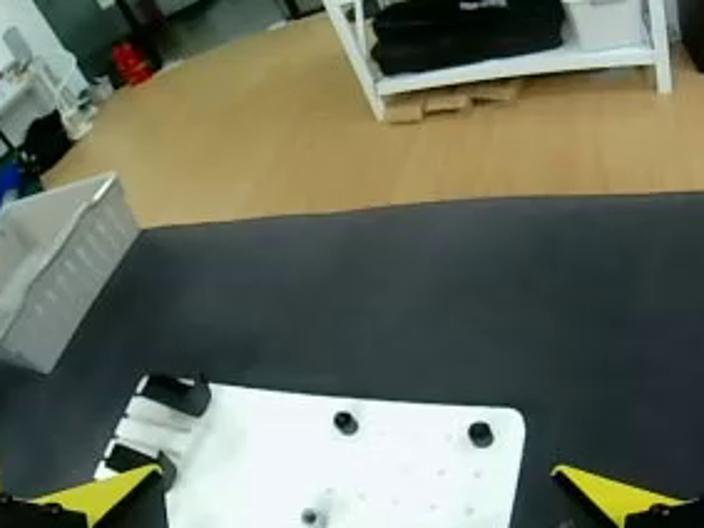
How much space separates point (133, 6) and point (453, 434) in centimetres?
468.6

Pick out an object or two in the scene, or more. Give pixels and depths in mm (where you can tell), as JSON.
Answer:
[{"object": "basket", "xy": [38, 265]}, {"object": "board", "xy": [250, 459], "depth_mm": 311}]

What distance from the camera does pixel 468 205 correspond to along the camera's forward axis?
0.405m

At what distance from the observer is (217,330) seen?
0.421m

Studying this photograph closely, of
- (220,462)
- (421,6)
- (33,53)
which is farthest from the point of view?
(33,53)

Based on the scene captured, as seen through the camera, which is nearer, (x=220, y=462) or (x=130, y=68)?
(x=220, y=462)

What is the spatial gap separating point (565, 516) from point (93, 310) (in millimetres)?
547

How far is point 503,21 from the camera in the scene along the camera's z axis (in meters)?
1.719

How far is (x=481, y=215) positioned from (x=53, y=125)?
461.5 centimetres

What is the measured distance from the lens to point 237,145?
2.511 meters

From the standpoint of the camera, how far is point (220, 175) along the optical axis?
2.349 m

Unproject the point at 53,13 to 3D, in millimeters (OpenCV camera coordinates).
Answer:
(-2827, -2389, 3993)

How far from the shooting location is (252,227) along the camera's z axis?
50.7 cm

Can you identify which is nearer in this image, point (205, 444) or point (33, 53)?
point (205, 444)

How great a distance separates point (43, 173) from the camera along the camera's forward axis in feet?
12.592

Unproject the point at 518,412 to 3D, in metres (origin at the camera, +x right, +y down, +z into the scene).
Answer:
(0.089, 0.079, 0.266)

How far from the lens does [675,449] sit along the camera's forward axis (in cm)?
21.6

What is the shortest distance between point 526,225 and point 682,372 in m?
0.161
